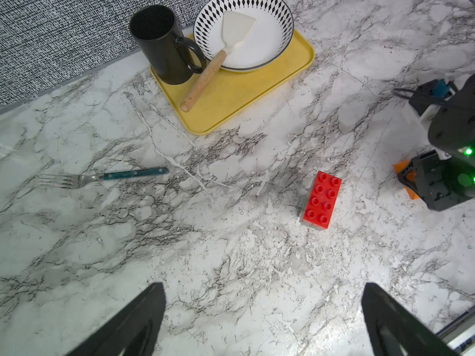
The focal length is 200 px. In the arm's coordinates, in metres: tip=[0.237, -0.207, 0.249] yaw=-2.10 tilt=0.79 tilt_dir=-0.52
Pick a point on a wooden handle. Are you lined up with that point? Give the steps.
Wooden handle: at (213, 67)
Where the gripper would land, going straight down: (261, 262)
Offset right in the picture ~ -0.077 m
Offset up in the picture ~ 0.290 m
Picture right, in the arm's axes = (cos(yaw), sin(yaw)) = (cos(-2.10), sin(-2.10)) = (-0.505, -0.863)
Picture up, in the arm's axes = (-sin(yaw), cos(yaw)) = (0.863, -0.505)
Move = offset right * picture right + offset up * picture up = -0.077 * (-0.505, -0.863) + 0.290 * (0.863, -0.505) = (0.289, -0.080) m
Target = tip + move = (0.237, -0.207) + (0.289, -0.080) = (0.526, -0.287) m
Distance to move = sqrt(0.289**2 + (-0.080)**2) = 0.300 m
Lined up (within 0.02 m)? 0.300 >= 0.02, so no
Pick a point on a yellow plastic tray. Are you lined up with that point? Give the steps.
Yellow plastic tray: at (233, 90)
Where the gripper would land, going straight down: (261, 262)
Offset right in the picture ~ -0.052 m
Offset up in the picture ~ 0.301 m
Picture right, in the arm's axes = (cos(yaw), sin(yaw)) = (cos(-2.10), sin(-2.10)) = (-0.505, -0.863)
Picture up, in the arm's axes = (-sin(yaw), cos(yaw)) = (0.863, -0.505)
Move = offset right * picture right + offset up * picture up = -0.052 * (-0.505, -0.863) + 0.301 * (0.863, -0.505) = (0.286, -0.107) m
Target = tip + move = (0.237, -0.207) + (0.286, -0.107) = (0.523, -0.314) m
Distance to move = sqrt(0.286**2 + (-0.107)**2) = 0.305 m
Lined up (within 0.02 m)? 0.305 >= 0.02, so no
